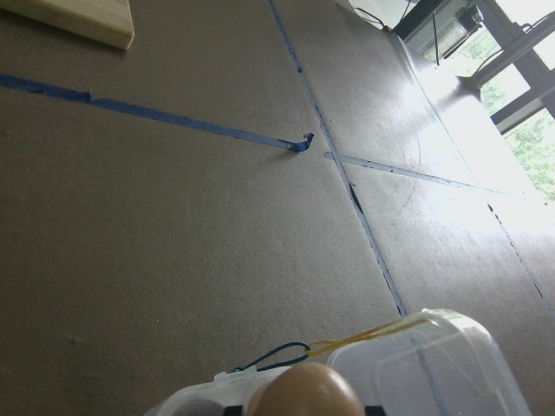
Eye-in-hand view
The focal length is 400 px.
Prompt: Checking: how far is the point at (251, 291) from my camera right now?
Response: The distance from the camera to the point at (251, 291) is 0.282 m.

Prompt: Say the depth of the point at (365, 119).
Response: The camera is separated from the point at (365, 119) by 0.566 m.

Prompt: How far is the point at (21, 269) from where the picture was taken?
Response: The camera is separated from the point at (21, 269) by 0.200 m.

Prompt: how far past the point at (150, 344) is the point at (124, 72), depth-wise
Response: Depth-wise, the point at (124, 72) exceeds the point at (150, 344) by 0.096 m.

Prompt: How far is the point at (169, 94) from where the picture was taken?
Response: The point at (169, 94) lies at roughly 0.337 m from the camera.

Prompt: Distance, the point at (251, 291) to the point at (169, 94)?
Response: Straight-line distance, the point at (251, 291) to the point at (169, 94): 0.179 m.

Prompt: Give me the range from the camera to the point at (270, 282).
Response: The point at (270, 282) sits 0.298 m from the camera.

